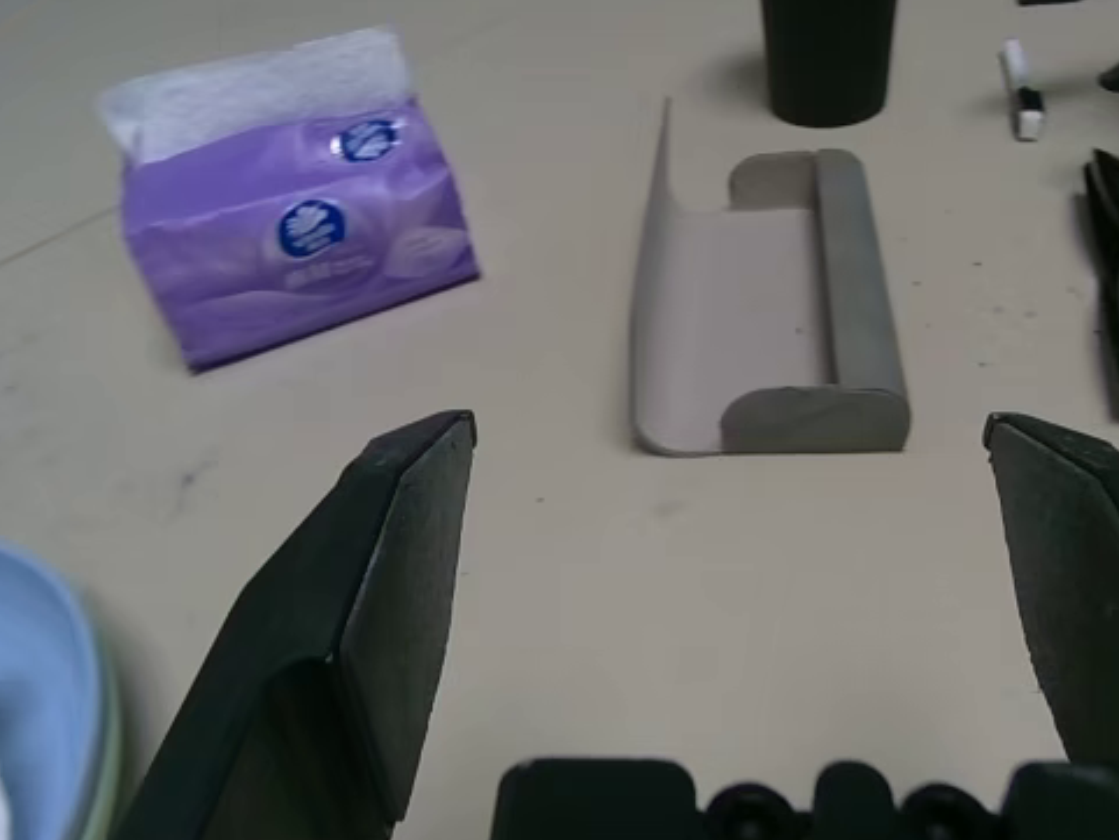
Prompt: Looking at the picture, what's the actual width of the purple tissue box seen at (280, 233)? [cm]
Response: About 7.7 cm, judging by the image.

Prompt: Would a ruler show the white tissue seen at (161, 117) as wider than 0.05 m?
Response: No.

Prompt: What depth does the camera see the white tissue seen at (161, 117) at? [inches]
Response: Around 13.1 in.

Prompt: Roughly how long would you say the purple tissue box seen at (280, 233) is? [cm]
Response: It measures roughly 11.2 cm.

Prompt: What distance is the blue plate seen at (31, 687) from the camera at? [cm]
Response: I'd say 21.7 cm.

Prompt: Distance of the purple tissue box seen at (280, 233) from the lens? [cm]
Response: Somewhere near 32.4 cm.

